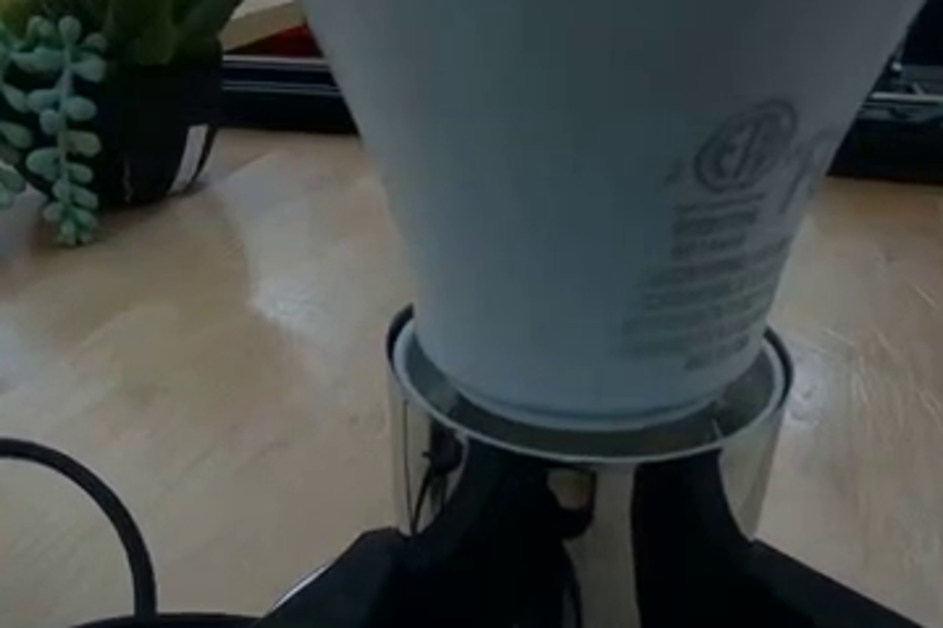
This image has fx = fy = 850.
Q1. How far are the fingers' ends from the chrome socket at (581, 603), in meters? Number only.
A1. 0.023

